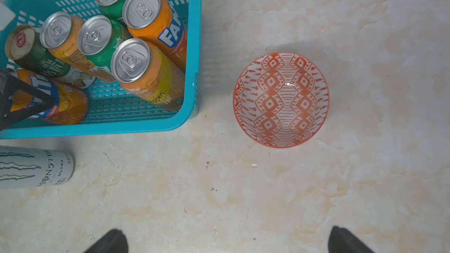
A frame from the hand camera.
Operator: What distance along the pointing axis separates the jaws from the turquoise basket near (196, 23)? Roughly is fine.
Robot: 0.21 metres
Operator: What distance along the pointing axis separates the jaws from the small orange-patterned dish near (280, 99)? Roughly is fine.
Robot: 0.22 metres
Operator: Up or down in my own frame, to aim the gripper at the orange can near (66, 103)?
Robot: down
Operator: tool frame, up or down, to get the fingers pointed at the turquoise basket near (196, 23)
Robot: up
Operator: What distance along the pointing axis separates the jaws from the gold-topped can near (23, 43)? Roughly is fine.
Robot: 0.25 metres
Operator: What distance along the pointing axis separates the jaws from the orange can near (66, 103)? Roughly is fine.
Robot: 0.25 metres
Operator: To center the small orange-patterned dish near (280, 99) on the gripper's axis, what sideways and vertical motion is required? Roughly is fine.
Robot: right by 0.07 metres, down by 0.04 metres
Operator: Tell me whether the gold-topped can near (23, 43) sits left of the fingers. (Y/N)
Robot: Y
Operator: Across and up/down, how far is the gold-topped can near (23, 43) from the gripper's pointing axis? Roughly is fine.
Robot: left by 0.30 metres, up by 0.03 metres
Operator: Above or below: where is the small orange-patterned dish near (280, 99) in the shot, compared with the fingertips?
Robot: above
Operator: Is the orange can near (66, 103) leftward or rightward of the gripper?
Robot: left
